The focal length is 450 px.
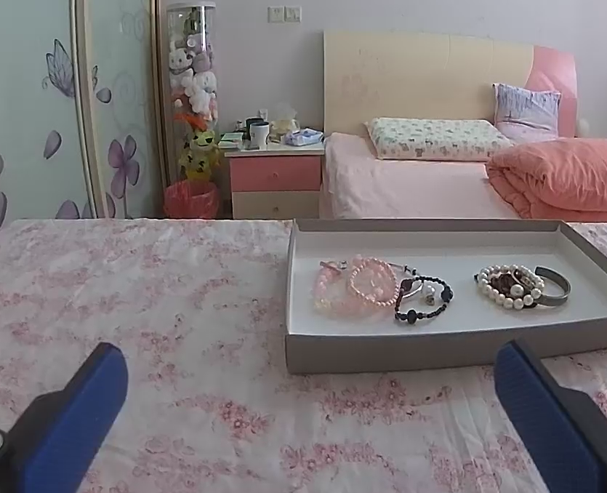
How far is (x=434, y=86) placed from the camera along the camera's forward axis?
2134mm

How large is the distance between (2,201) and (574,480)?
127.5 centimetres

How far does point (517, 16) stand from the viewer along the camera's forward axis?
2020 millimetres

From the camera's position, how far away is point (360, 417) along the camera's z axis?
0.268 meters

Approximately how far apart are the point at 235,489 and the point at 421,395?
0.138 metres

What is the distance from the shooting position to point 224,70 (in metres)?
2.166

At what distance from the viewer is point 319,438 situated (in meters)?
0.253

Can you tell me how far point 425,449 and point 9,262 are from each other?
480 mm

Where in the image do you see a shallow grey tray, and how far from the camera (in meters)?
(467, 353), 0.296 meters

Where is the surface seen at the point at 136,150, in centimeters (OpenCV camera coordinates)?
(-78.0, -43.8, 194.5)

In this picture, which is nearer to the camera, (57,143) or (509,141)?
(57,143)

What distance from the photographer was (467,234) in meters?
0.475

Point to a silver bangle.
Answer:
(558,291)

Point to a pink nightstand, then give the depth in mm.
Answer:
[275,182], 2068 mm

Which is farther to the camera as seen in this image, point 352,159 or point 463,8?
point 463,8

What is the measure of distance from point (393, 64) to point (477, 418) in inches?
84.13

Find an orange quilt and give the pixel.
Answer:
[591,179]

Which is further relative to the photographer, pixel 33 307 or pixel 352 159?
pixel 352 159

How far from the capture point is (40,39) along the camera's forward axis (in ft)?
3.563

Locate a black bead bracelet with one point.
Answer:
(424, 300)

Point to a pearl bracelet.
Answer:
(509, 286)

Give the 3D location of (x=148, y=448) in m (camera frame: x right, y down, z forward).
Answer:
(-0.093, 0.123, 0.239)

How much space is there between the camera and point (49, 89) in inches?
46.67
